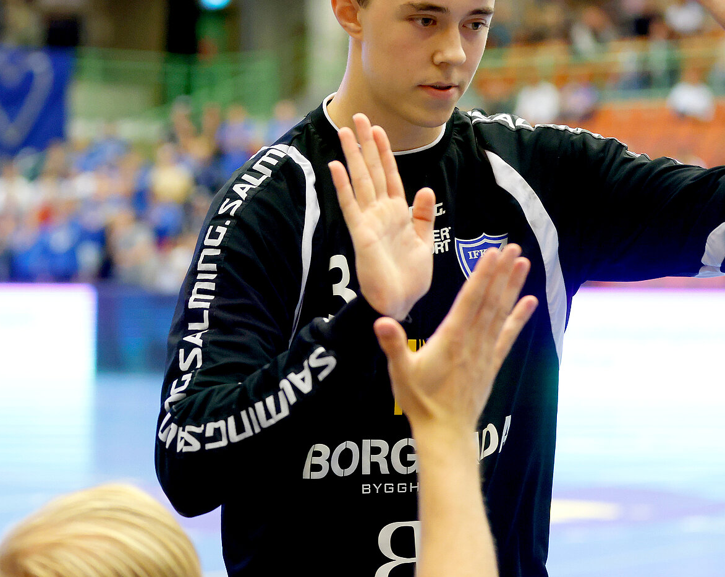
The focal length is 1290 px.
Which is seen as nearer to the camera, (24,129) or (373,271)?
(373,271)

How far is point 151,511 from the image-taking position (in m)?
1.65

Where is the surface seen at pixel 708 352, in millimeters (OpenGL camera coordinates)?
(2956, -547, -10889)

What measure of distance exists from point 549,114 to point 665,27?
3.21 m

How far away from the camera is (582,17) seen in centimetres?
2195

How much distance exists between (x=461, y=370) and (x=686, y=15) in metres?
19.9

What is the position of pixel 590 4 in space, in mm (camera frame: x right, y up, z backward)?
(4207, 5238, -23393)

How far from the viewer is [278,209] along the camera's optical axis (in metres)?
2.30

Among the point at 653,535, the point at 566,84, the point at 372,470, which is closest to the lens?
the point at 372,470

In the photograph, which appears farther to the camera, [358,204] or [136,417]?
[136,417]

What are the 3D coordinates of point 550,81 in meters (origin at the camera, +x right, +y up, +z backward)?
(2.88, 3.17, -19.54)

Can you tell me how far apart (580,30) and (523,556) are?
19299mm

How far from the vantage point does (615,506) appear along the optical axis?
26.4 feet

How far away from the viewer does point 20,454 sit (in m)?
9.89

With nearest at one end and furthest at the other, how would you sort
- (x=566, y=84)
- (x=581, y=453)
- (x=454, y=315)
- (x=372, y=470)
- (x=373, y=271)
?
(x=454, y=315), (x=373, y=271), (x=372, y=470), (x=581, y=453), (x=566, y=84)

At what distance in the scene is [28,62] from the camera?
2360cm

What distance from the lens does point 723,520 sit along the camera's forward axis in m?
7.67

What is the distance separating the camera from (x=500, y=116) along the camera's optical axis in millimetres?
2534

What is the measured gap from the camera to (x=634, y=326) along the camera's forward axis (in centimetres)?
1093

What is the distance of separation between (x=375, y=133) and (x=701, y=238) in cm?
68

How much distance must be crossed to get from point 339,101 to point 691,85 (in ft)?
51.3

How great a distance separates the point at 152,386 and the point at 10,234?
20.9ft

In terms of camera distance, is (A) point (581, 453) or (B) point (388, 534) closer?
(B) point (388, 534)
